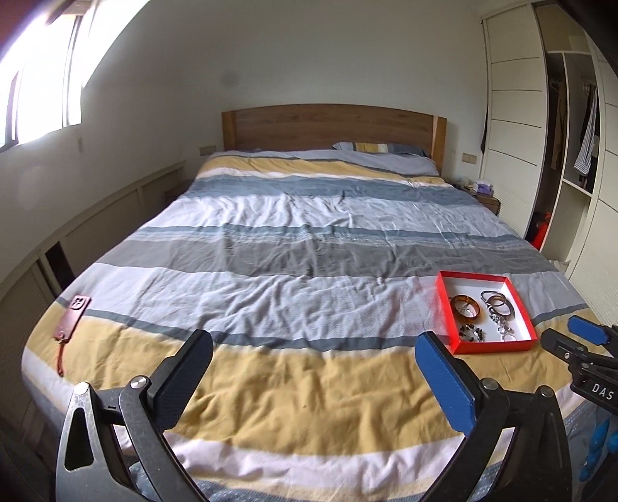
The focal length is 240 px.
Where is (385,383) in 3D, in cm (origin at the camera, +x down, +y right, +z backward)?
(17.9, 10.7, -30.9)

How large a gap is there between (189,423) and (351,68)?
2162 millimetres

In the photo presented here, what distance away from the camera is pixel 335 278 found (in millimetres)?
531

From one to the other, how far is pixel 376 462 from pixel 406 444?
49 mm

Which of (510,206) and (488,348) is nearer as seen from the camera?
(488,348)

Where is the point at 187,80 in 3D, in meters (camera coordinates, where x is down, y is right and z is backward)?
(-1.603, -1.112, -1.402)

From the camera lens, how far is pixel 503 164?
1397mm

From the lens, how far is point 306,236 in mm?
691

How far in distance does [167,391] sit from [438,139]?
2160 mm

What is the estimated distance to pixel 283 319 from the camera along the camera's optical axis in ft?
1.39

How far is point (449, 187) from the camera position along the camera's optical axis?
4.218 ft

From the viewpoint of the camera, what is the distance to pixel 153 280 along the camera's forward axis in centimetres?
49.6

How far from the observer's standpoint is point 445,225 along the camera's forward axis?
79.5cm

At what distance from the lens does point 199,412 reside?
262 mm

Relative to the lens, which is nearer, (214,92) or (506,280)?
(506,280)

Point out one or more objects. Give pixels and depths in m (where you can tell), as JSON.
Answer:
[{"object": "wardrobe", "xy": [572, 155]}, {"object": "strap", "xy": [72, 315]}, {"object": "striped duvet", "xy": [301, 247], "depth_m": 0.637}, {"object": "wooden headboard", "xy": [332, 128], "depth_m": 1.642}]

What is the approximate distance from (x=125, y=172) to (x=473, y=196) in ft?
8.45

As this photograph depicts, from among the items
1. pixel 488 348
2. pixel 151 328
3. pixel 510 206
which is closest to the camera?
pixel 488 348
